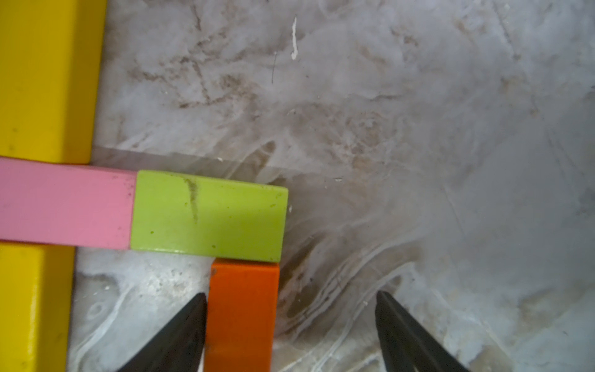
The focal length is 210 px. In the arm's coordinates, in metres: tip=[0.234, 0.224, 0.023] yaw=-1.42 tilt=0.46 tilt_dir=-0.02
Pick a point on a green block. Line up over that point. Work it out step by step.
Green block: at (203, 216)
Going straight down, the gripper lands at: (292, 292)
Gap right in the image ≈ -0.038 m
Gap up in the image ≈ 0.039 m
Image right, in the arm's axes = (cos(yaw), sin(yaw)) = (cos(-1.42), sin(-1.42)) = (0.150, -0.989)
Image up, in the arm's axes = (-sin(yaw), cos(yaw)) = (0.989, 0.150)
Move = gap right * image right + gap up * image up = -0.038 * (0.150, -0.989) + 0.039 * (0.989, 0.150) = (0.033, 0.043) m
New position = tip + move = (0.234, 0.224) + (0.033, 0.043) = (0.267, 0.267) m
Distance to move = sqrt(0.033^2 + 0.043^2) = 0.054 m
Lined up to begin with (within 0.02 m)? 0.054 >= 0.02, so no
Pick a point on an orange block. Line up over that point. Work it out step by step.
Orange block: at (244, 282)
Going straight down, the gripper lands at: (292, 292)
Gap right in the image ≈ -0.021 m
Gap up in the image ≈ 0.012 m
Image right, in the arm's axes = (cos(yaw), sin(yaw)) = (cos(-1.42), sin(-1.42)) = (0.150, -0.989)
Image up, in the arm's axes = (-sin(yaw), cos(yaw)) = (0.989, 0.150)
Move = gap right * image right + gap up * image up = -0.021 * (0.150, -0.989) + 0.012 * (0.989, 0.150) = (0.009, 0.023) m
New position = tip + move = (0.234, 0.224) + (0.009, 0.023) = (0.243, 0.247) m
Distance to move = sqrt(0.009^2 + 0.023^2) = 0.025 m
Lined up to begin with (within 0.02 m)? 0.025 >= 0.02, so no
